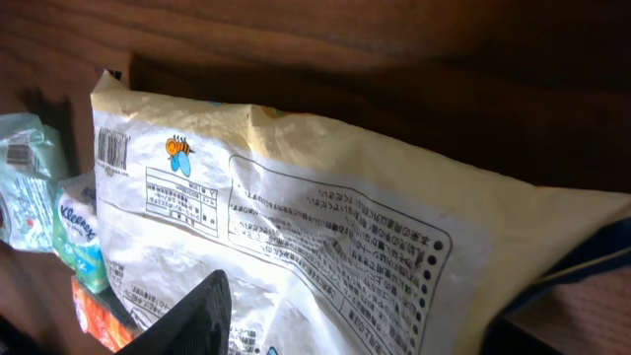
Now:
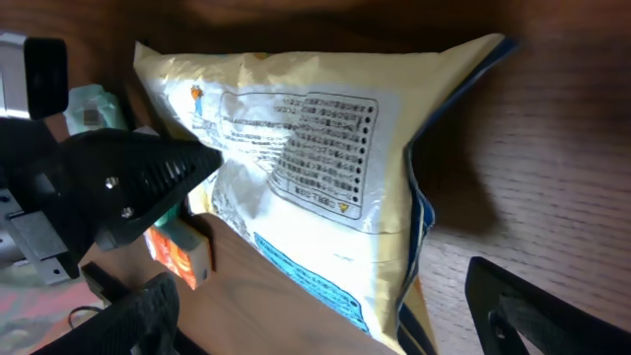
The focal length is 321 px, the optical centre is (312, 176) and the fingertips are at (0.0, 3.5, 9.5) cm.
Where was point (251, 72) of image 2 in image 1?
[264, 137]
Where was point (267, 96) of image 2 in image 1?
[294, 181]
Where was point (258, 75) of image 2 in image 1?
[275, 144]
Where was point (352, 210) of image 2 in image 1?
out of view
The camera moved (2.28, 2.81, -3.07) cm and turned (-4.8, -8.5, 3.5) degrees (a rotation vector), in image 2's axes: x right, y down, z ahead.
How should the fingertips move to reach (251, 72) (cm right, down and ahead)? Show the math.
Same point in image 1: (264, 137)
Lens distortion: small
Without the rotation = (264, 137) rotated by (4.8, 8.5, -3.5) degrees = (309, 112)
Shift in x = 309 - 251 = 58 px
Pixels from centre = 309 - 312 = -3 px
Depth = (focal length · move right - pixels from centre · move ahead) / shift = (321 · 2.28 - (-3) · (-3.07)) / 58 = (731.88 - 9.21) / 58 = 722.67 / 58 = 12.5 cm
Right of the camera = (x - centre x) · depth / focal length = (251 - 312) · 12.5 / 321 = -2.4 cm
Down from the camera = (y - centre y) · depth / focal length = (72 - 176) · 12.5 / 321 = -4.0 cm
From the fingertips = (right, down, depth) - fingertips = (-2.4, -4.0, 12.5) - (0.0, 3.5, 9.5) = (-2.4, -7.5, 3.0) cm
Between the fingers? no
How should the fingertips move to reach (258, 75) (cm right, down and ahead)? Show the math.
Same point in image 1: (275, 144)
Lens distortion: small
Without the rotation = (275, 144) rotated by (4.8, 8.5, -3.5) degrees = (320, 118)
Shift in x = 320 - 258 = 62 px
Pixels from centre = 320 - 312 = 8 px
Depth = (focal length · move right - pixels from centre · move ahead) / shift = (321 · 2.28 - 8 · (-3.07)) / 62 = (731.88 - (-24.56)) / 62 = 756.44 / 62 = 12.2 cm
Right of the camera = (x - centre x) · depth / focal length = (258 - 312) · 12.2 / 321 = -2.1 cm
Down from the camera = (y - centre y) · depth / focal length = (75 - 176) · 12.2 / 321 = -3.8 cm
From the fingertips = (right, down, depth) - fingertips = (-2.1, -3.8, 12.2) - (0.0, 3.5, 9.5) = (-2.1, -7.3, 2.7) cm
Between the fingers? no
